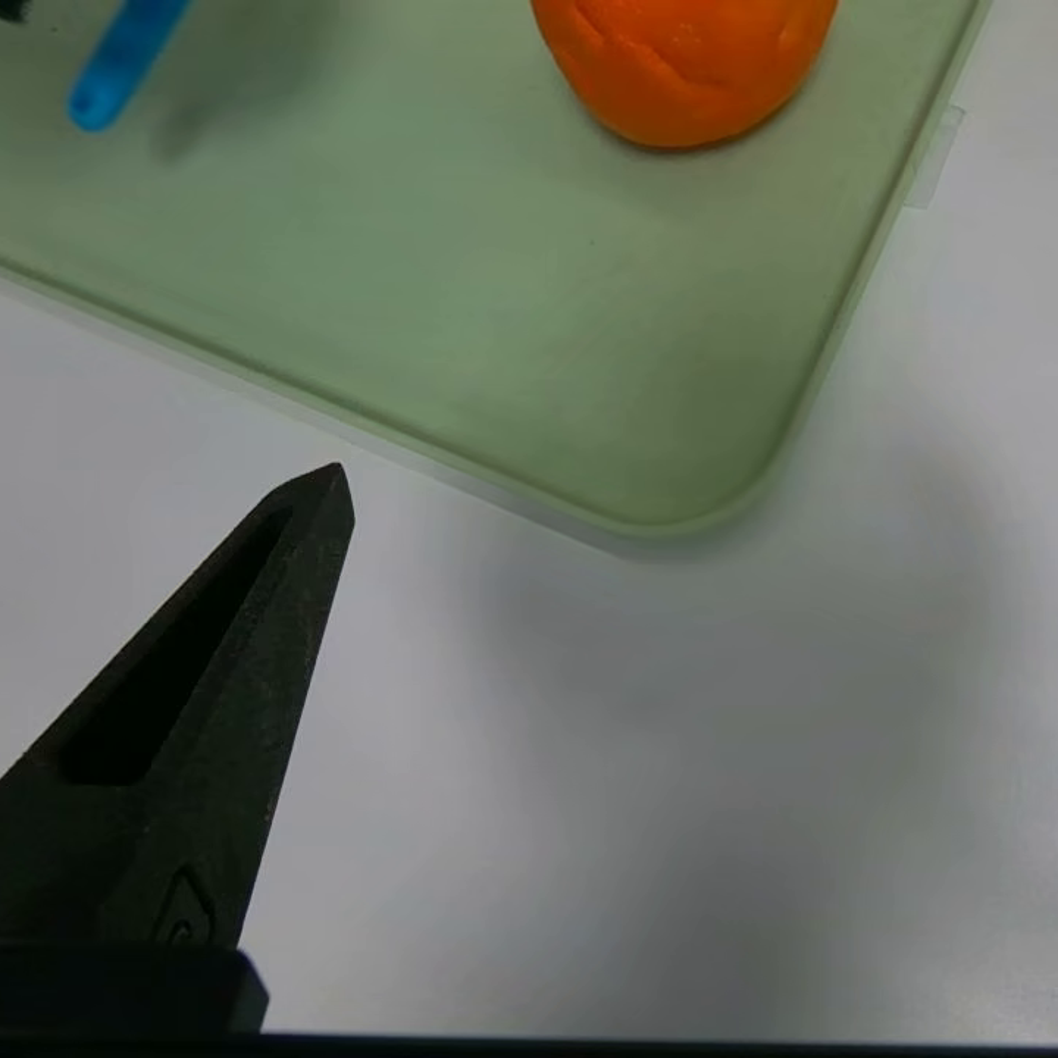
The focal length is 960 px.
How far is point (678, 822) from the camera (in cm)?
21.8
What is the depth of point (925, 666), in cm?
21.5
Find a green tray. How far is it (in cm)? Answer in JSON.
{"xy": [357, 215], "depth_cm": 27.4}
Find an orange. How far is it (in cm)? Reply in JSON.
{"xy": [684, 68], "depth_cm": 20.9}
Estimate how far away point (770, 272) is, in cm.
24.4
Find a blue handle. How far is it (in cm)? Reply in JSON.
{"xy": [128, 49], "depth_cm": 25.9}
